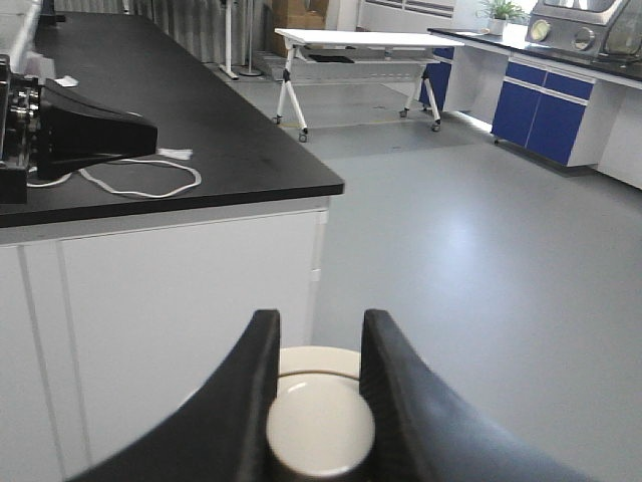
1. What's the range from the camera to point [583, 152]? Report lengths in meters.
about 3.5 m
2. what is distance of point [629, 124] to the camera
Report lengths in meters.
about 3.4 m
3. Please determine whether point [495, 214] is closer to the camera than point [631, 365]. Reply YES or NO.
NO
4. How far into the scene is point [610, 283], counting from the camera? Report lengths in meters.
about 2.3 m
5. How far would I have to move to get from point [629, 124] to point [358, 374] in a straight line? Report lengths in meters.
about 4.0 m
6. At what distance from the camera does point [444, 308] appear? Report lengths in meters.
about 2.0 m
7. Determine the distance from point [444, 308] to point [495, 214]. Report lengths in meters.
about 1.1 m
